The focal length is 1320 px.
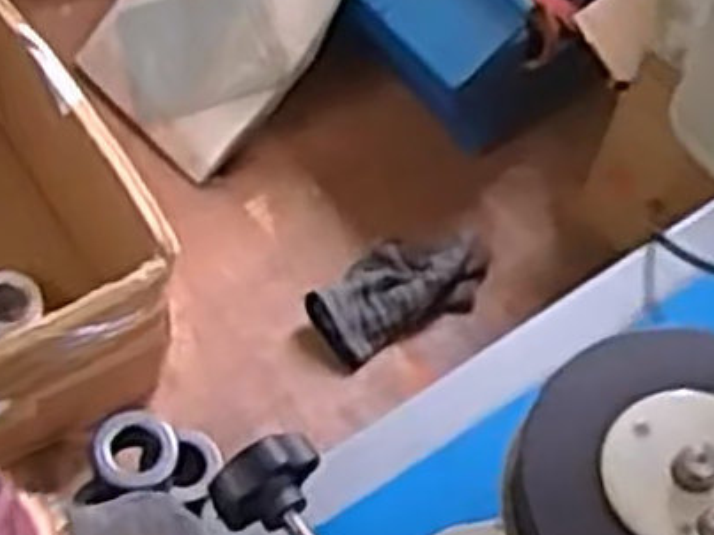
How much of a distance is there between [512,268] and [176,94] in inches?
12.76

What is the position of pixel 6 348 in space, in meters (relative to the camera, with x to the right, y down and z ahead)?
(-0.224, 0.051, 0.829)

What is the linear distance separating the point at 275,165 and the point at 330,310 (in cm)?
16.3

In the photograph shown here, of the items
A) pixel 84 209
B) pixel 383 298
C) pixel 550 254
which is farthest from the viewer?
pixel 550 254

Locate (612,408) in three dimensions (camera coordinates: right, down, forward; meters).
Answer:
(0.104, 0.058, 0.557)

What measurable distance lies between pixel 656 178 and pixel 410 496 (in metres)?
0.416

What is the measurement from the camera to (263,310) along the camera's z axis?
106.1 centimetres

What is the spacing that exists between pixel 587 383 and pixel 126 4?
715 mm

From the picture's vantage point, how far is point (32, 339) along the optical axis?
0.834 meters

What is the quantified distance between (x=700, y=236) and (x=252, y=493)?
0.354 meters

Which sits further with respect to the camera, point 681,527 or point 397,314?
point 397,314

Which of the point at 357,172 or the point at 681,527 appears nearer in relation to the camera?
the point at 681,527

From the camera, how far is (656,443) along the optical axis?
553 millimetres

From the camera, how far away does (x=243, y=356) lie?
3.416ft

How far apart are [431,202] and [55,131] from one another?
367mm

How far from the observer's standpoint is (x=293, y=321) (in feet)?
3.475

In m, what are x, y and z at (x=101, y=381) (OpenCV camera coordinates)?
(-0.183, 0.082, 0.937)

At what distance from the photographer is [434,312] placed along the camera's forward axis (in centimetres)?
108.8

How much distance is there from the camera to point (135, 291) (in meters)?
0.873

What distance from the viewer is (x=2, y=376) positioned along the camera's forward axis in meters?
0.839

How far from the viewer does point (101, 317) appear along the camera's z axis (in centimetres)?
85.8

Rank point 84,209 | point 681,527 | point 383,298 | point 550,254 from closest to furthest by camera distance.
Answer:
1. point 681,527
2. point 84,209
3. point 383,298
4. point 550,254

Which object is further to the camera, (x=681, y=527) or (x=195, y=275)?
(x=195, y=275)
